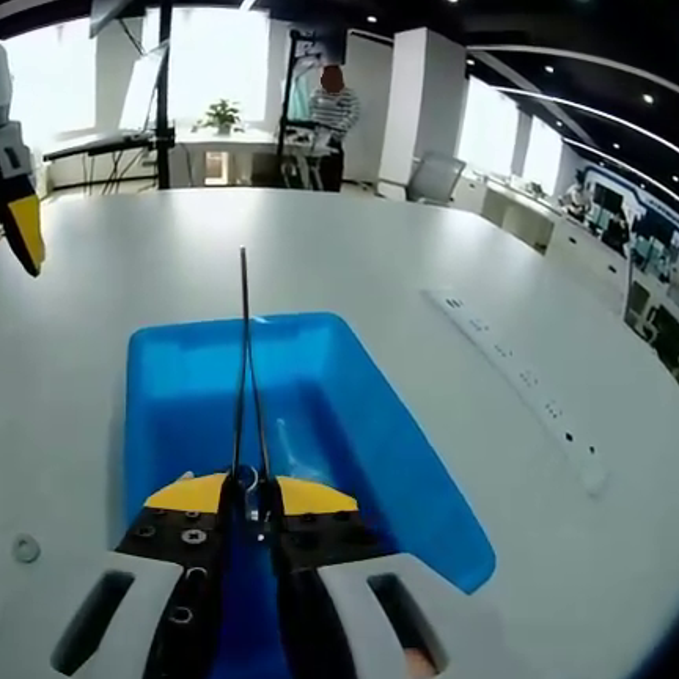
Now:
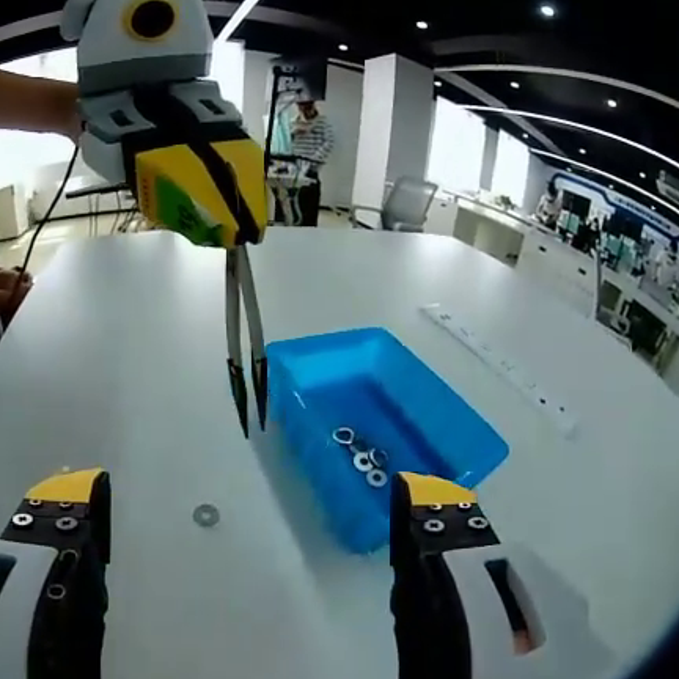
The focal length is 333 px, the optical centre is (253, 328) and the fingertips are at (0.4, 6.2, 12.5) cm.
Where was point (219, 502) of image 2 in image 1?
[43, 531]
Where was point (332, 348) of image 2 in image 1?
[255, 338]
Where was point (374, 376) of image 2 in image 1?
[321, 384]
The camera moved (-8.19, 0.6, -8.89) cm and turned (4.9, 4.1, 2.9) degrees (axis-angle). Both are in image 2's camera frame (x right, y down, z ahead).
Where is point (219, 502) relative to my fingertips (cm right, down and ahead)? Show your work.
Match in image 1: (43, 531)
Lens distortion: too large to triangulate
Estimated depth: about 19.0 cm
Right of the camera: about -2.2 cm
Down from the camera: about 11.0 cm
From the fingertips = (right, down, depth) - fingertips = (-2.2, 11.0, 19.0) - (0.4, 6.2, 12.5) = (-2.6, 4.8, 6.5) cm
Between the fingers? no
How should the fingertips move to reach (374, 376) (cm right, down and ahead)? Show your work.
Match in image 1: (321, 384)
Lens distortion: too large to triangulate
Estimated depth: about 29.7 cm
Right of the camera: about 11.4 cm
Down from the camera: about 4.5 cm
From the fingertips = (right, down, depth) - fingertips = (11.4, 4.5, 29.7) - (0.4, 6.2, 12.5) = (11.0, -1.7, 17.2) cm
Between the fingers? no
